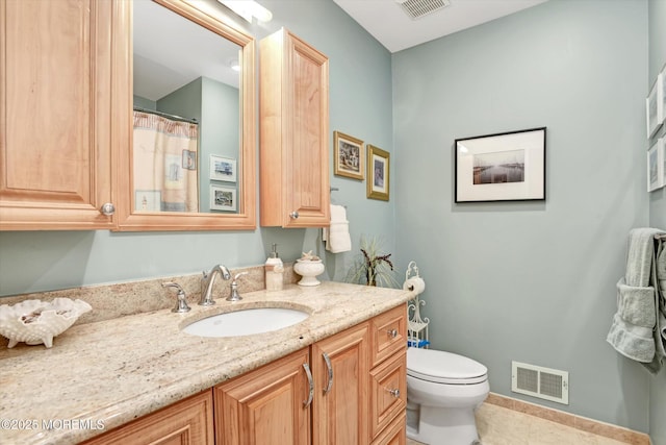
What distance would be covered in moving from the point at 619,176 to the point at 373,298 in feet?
5.48

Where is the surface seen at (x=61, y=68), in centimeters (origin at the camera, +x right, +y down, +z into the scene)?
(-67, -38, 80)

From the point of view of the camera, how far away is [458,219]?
239cm

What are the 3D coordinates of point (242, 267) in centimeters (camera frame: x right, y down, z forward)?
(-40, 20, 146)

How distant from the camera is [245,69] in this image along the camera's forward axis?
4.78ft

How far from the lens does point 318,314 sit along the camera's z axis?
1113mm

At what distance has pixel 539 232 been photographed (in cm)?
210

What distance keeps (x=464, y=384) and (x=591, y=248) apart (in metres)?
1.13

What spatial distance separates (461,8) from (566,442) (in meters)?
2.70

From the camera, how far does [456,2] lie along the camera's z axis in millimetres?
2076

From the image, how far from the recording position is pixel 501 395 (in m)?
2.18

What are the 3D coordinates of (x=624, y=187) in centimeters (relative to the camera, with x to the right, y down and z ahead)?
(166, -20, 185)

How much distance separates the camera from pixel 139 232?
44.5 inches

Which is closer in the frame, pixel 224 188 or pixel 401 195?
pixel 224 188

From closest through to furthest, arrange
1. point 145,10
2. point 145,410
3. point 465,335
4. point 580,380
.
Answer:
point 145,410
point 145,10
point 580,380
point 465,335

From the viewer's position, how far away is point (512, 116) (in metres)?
2.19

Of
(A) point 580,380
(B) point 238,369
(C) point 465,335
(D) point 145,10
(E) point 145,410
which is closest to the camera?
(E) point 145,410

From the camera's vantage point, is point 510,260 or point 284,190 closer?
point 284,190

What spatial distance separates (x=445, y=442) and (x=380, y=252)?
1213 mm

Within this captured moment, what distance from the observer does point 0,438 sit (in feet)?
1.49

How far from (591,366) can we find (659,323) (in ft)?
2.67

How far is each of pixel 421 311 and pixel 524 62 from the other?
1.88m
